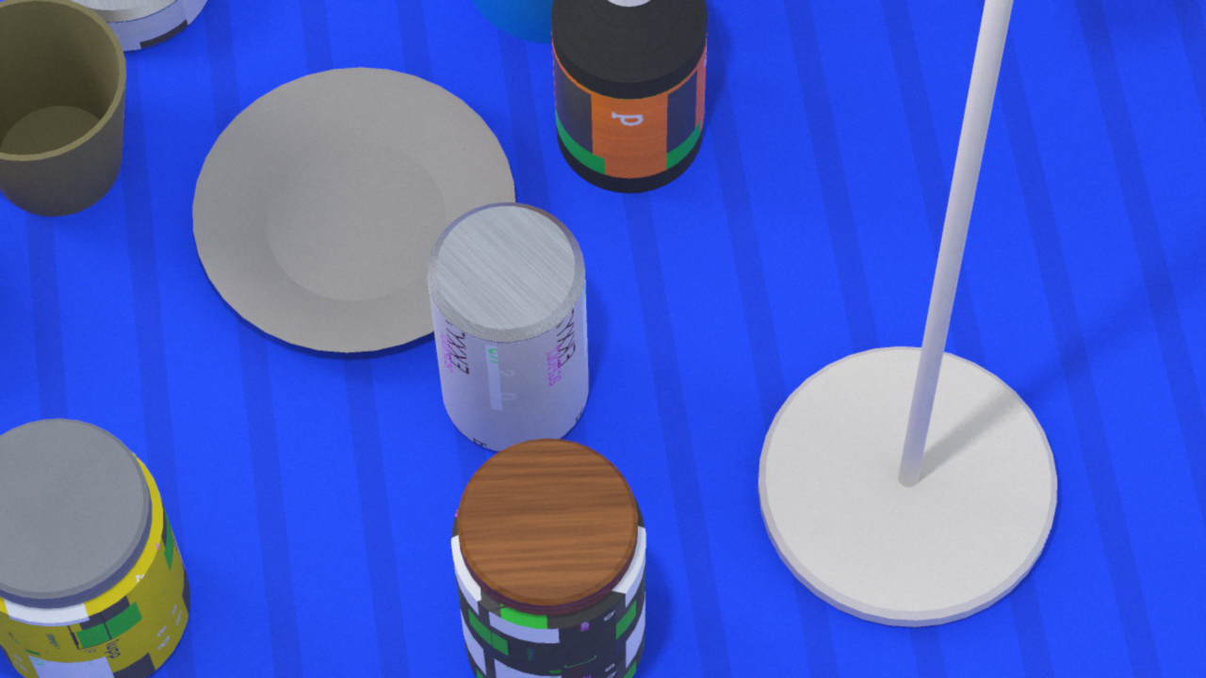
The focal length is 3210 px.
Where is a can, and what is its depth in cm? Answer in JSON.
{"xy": [510, 324], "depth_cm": 133.1}
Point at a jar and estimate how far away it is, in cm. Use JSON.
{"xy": [550, 565], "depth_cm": 127.0}
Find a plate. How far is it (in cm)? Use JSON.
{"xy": [342, 204], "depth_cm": 149.0}
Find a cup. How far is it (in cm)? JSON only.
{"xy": [58, 105], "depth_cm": 151.5}
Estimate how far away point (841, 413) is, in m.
1.43
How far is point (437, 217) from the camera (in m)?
1.49
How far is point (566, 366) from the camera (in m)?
1.38
